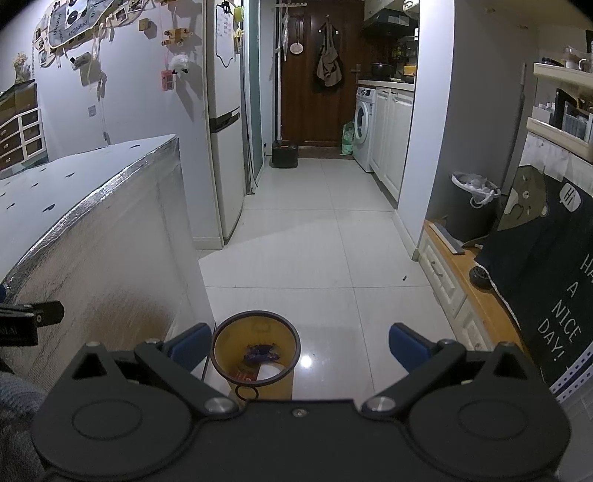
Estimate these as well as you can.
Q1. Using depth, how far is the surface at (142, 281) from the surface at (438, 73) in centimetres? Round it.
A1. 142cm.

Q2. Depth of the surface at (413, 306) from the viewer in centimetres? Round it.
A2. 118cm.

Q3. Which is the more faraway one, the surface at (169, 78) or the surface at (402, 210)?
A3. The surface at (402, 210).

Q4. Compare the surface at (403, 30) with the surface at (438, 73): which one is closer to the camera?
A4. The surface at (438, 73).

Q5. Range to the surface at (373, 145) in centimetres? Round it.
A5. 227cm.

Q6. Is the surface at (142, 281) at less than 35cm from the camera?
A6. No.

